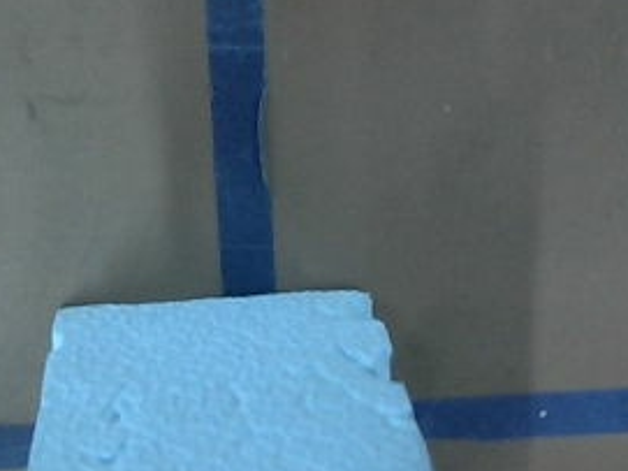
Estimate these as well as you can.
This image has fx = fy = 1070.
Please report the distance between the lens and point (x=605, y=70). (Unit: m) Somewhere near 0.191 metres.
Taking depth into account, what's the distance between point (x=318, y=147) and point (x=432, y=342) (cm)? ~4.5 centimetres
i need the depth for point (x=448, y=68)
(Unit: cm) 18.8 centimetres from the camera.
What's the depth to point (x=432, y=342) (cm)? 20.9 centimetres, roughly.
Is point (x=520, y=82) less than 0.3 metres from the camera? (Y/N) Y
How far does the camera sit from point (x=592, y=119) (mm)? Roughly 195 millimetres.
